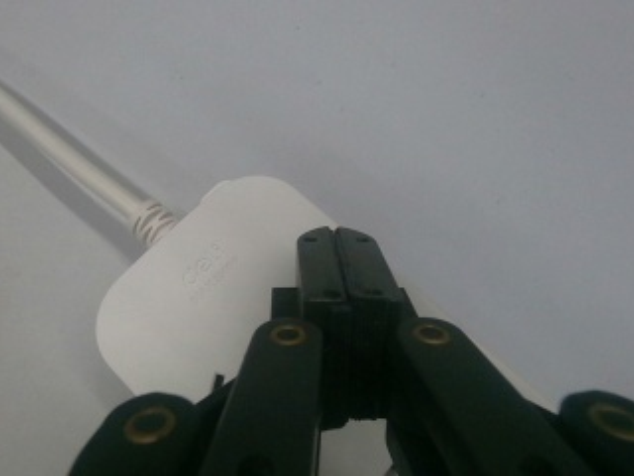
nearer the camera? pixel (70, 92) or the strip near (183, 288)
The strip near (183, 288).
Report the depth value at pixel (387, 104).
0.172 metres.
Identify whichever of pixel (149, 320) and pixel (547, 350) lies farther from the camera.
Pixel (547, 350).
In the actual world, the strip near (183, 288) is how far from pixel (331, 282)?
0.046 metres.
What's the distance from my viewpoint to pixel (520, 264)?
0.154 metres.
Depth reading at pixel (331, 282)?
0.080 metres.
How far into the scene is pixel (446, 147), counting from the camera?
0.167 metres.
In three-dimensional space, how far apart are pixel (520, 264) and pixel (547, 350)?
0.029 metres.
